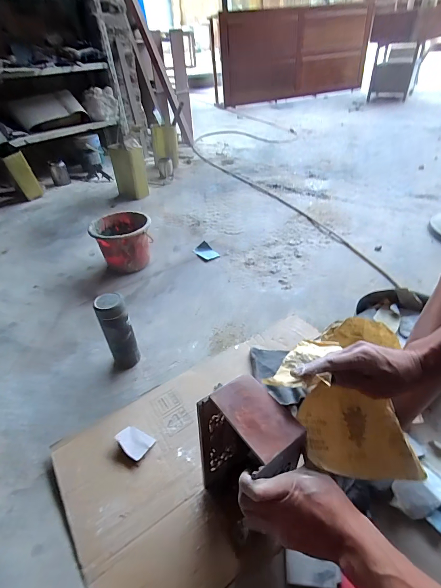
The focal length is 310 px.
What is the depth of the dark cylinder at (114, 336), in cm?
78.7
